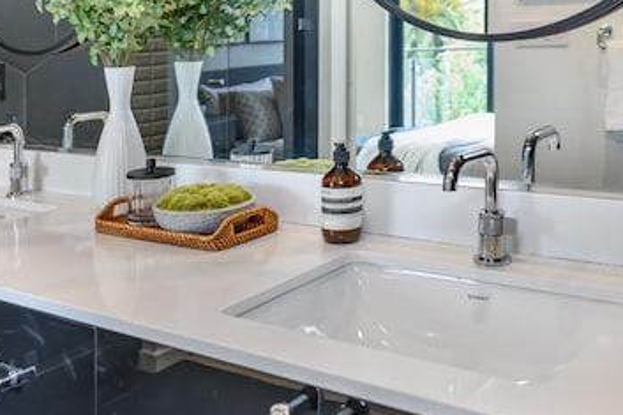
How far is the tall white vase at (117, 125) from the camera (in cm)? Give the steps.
Edge pixels: (129, 66), (117, 196)
Physical span ≈ 27.3 cm
Span in the image = √((129 - 117)² + (196 - 66)²) = 131 px
Focal length ≈ 840 px
Depth = focal length · physical span / span in the image = 840 · 27.3 / 131 = 175.1 cm
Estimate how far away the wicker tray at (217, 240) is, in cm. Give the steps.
Edge pixels: (93, 219), (277, 229)
Physical span ≈ 33.6 cm
Span in the image = √((277 - 93)² + (229 - 219)²) = 184 px
Depth = focal length · physical span / span in the image = 840 · 33.6 / 184 = 153.4 cm
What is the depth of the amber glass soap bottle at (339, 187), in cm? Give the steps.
Edge pixels: (342, 142), (342, 244)
Physical span ≈ 17.5 cm
Span in the image = 244 - 142 = 102 px
Depth = focal length · physical span / span in the image = 840 · 17.5 / 102 = 144.1 cm
